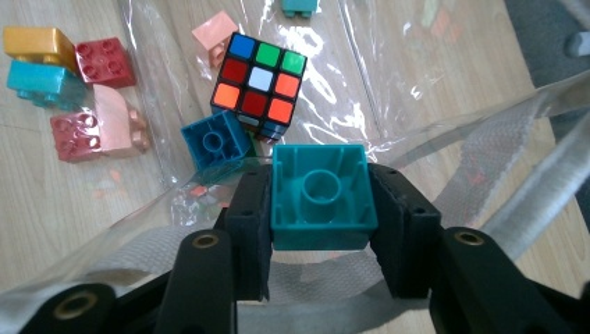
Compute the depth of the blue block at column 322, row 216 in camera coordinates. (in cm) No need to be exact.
9 cm
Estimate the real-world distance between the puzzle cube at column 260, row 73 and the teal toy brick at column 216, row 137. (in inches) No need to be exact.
2 in
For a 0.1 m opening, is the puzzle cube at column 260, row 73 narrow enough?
yes
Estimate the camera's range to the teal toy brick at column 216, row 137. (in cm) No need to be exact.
20 cm
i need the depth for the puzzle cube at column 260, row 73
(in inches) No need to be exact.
8 in
